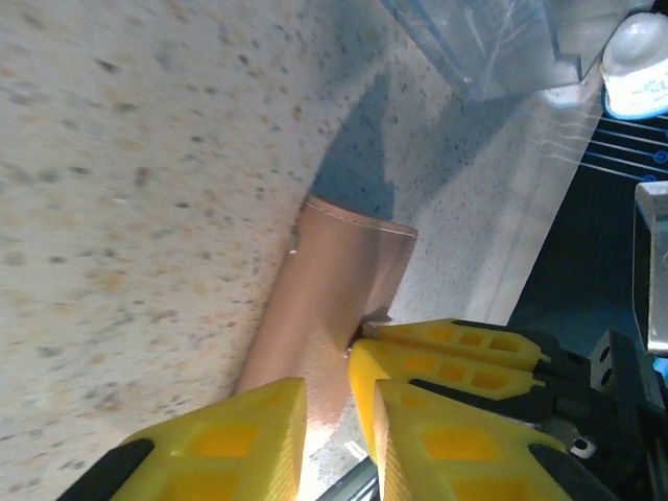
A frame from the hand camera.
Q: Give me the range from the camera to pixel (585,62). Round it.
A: The camera sees pixel (585,62) at a depth of 0.16 metres.
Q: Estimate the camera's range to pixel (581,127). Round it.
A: The estimated depth of pixel (581,127) from the camera is 0.49 metres.
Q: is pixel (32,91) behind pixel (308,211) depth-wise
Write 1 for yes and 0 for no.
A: 0
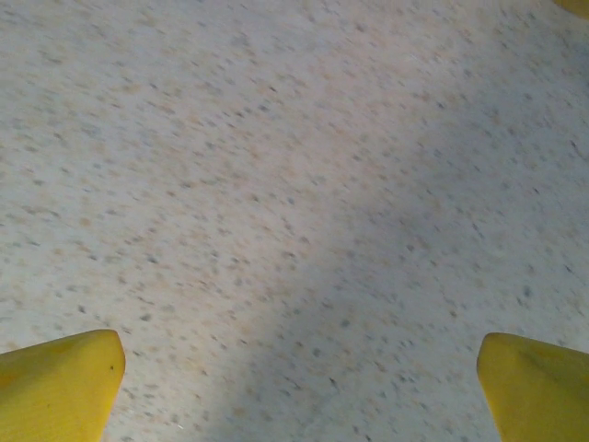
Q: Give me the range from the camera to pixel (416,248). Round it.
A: The camera sees pixel (416,248) at a depth of 0.18 metres.
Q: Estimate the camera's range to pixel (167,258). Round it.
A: The estimated depth of pixel (167,258) from the camera is 0.17 metres.
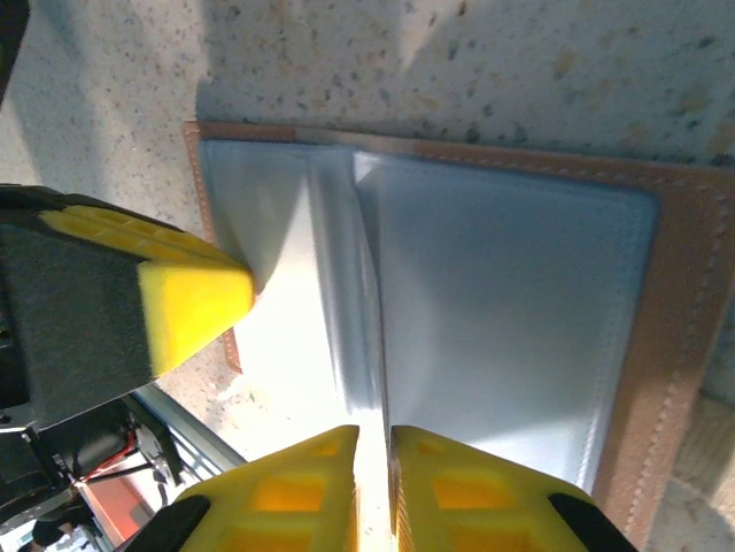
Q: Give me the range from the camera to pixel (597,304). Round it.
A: The camera sees pixel (597,304) at a depth of 0.08 metres.
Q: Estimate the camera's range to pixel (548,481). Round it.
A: The estimated depth of pixel (548,481) from the camera is 0.07 metres.
